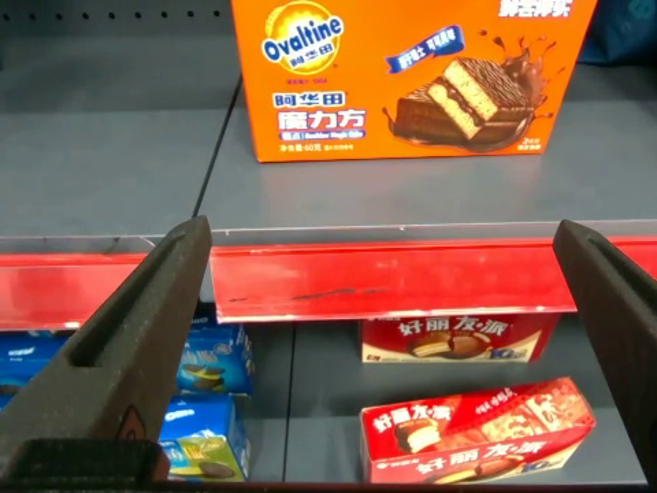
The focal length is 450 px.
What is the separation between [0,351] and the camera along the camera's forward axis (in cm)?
53.1

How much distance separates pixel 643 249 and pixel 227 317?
0.745 ft

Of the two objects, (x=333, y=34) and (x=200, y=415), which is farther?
(x=200, y=415)

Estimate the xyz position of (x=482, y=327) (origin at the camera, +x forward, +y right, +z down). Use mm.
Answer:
(585, 207, 109)

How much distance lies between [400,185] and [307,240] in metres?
0.067

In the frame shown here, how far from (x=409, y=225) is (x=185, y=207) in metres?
0.125

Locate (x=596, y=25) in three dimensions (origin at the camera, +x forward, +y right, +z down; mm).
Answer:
(375, 235, -194)

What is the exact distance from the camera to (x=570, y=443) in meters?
0.483

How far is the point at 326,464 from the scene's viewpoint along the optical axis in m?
0.542

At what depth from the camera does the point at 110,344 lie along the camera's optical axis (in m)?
0.082

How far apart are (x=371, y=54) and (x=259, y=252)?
11.9 centimetres

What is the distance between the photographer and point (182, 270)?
0.342ft

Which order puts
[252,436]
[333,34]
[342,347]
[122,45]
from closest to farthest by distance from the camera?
[333,34], [122,45], [252,436], [342,347]

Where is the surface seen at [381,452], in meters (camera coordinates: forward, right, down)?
(0.449, 0.054, 0.209)

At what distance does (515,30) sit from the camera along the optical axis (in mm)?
227

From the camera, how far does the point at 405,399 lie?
59.8cm

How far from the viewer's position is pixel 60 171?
0.931 feet

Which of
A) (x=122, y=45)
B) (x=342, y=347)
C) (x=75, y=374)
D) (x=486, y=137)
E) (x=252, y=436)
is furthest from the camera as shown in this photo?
(x=342, y=347)

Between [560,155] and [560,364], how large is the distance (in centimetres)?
44.9

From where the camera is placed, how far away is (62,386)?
72 mm

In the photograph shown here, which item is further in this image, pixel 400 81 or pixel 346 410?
pixel 346 410

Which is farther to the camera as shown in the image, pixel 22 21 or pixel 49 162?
pixel 22 21

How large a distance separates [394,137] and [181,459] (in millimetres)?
404
